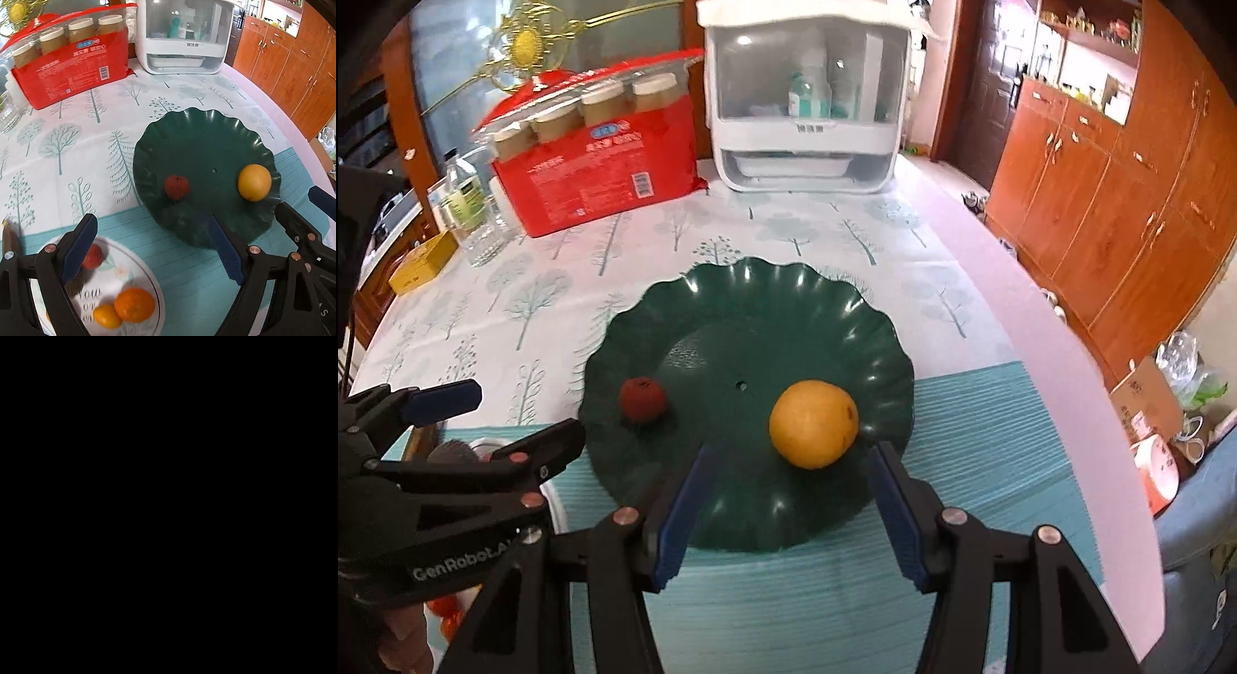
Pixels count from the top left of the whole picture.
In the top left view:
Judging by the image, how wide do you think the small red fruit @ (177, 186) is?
0.033m.
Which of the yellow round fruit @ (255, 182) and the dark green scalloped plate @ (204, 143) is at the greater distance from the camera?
The dark green scalloped plate.
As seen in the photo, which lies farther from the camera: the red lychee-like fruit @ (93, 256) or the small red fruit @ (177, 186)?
The small red fruit.
